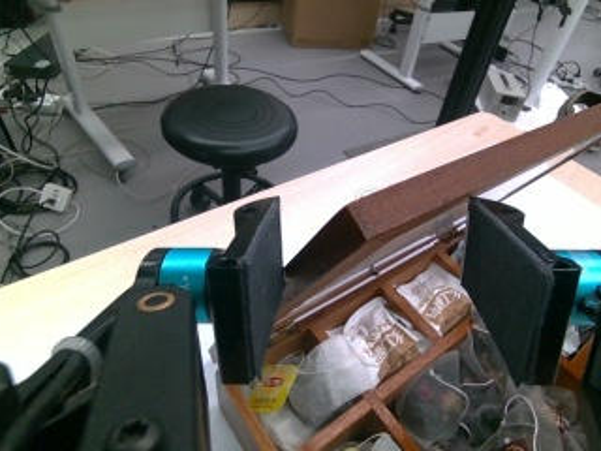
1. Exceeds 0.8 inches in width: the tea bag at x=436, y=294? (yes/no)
Yes
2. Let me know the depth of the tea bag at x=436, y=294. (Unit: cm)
The tea bag at x=436, y=294 lies at roughly 30.3 centimeters from the camera.
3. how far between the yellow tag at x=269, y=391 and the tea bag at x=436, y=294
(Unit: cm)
Straight-line distance, the yellow tag at x=269, y=391 to the tea bag at x=436, y=294: 13.9 centimeters.
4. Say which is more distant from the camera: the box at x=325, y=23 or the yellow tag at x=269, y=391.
Comparing how far the box at x=325, y=23 and the yellow tag at x=269, y=391 are from the camera, the farther is the box.
